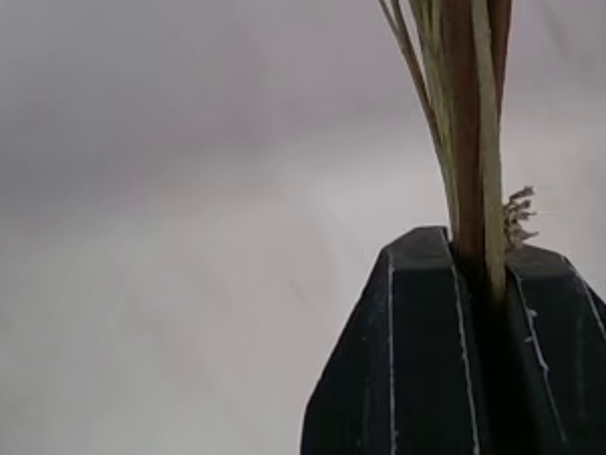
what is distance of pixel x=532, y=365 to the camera around 2.7 inches
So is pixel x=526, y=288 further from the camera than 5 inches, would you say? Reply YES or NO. NO
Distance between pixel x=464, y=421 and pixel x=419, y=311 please around 0.5 inches
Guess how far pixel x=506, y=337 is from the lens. around 3.0 inches
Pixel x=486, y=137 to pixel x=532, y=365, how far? around 0.9 inches
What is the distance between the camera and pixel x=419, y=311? around 2.9 inches
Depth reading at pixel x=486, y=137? around 3.0 inches
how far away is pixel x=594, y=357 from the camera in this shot around 2.7 inches
